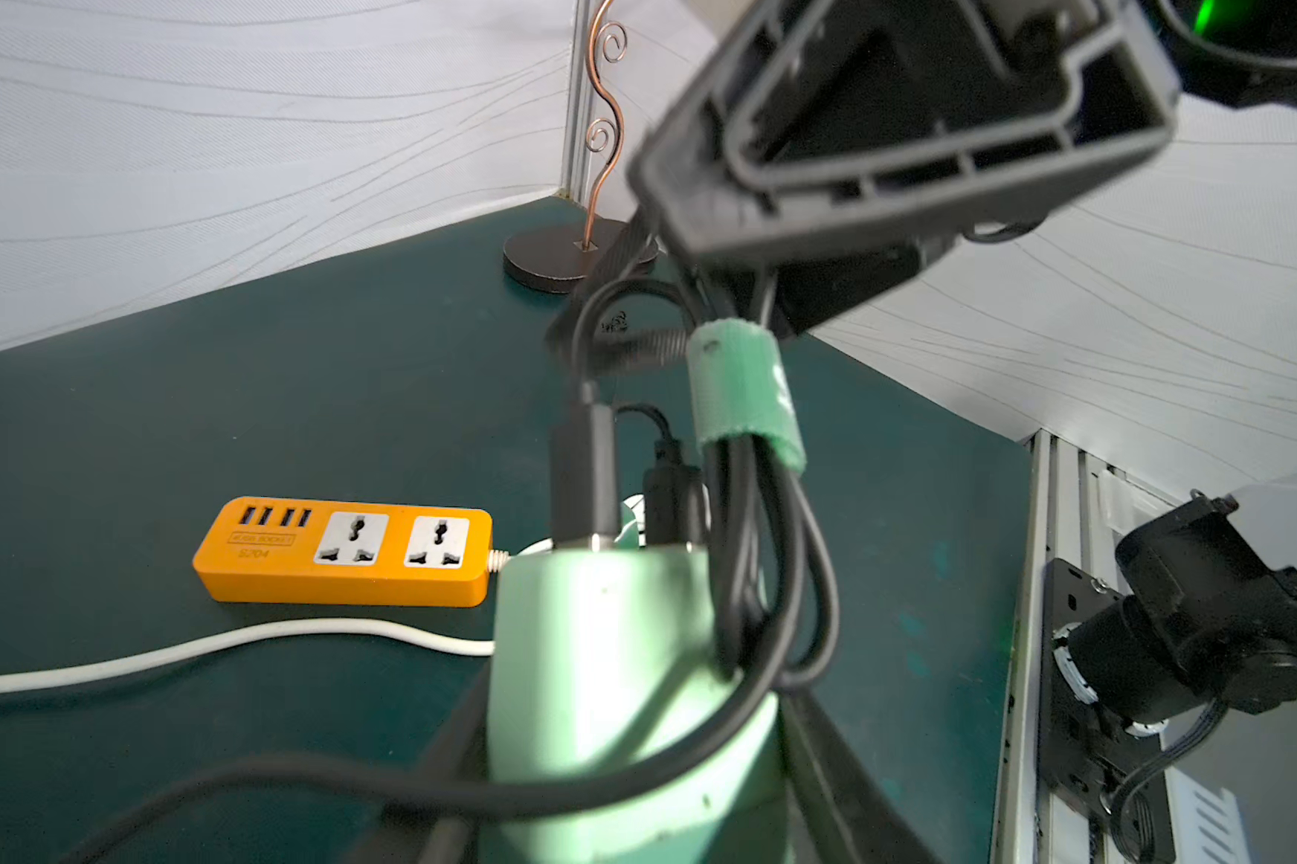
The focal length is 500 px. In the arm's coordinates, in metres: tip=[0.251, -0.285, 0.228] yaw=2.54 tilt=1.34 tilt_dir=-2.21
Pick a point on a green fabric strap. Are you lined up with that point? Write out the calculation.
Green fabric strap: at (753, 401)
Going straight down, the gripper lands at: (634, 685)
Error right in the image ≈ 0.008 m
Error up in the image ≈ 0.015 m
Image right, in the arm's axes = (cos(yaw), sin(yaw)) = (cos(2.54), sin(2.54)) = (-0.824, 0.566)
Image up, in the arm's axes = (-sin(yaw), cos(yaw)) = (-0.566, -0.824)
Move = error right * image right + error up * image up = 0.008 * (-0.824, 0.566) + 0.015 * (-0.566, -0.824) = (-0.015, -0.008) m
Target = tip + move = (0.251, -0.285) + (-0.015, -0.008) = (0.236, -0.293) m
Length of the move = sqrt((-0.015)^2 + (-0.008)^2) = 0.017 m
Lined up (within 0.02 m)? 0.017 < 0.02, so yes
